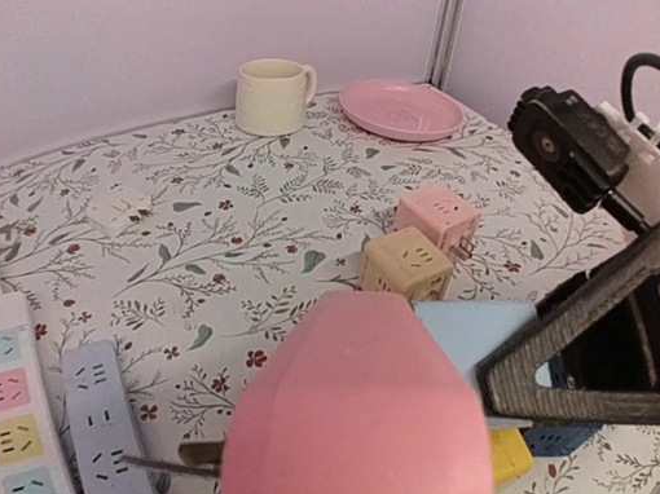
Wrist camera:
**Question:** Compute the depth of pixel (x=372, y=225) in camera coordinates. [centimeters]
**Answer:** 46.8 cm

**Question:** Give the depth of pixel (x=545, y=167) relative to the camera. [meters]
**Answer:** 0.173 m

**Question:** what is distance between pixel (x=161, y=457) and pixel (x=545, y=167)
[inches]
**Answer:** 11.4 in

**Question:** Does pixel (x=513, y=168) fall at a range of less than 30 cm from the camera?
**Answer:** No

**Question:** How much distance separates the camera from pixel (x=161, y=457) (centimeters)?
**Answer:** 26.4 cm

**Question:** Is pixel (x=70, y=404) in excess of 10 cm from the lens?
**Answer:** Yes

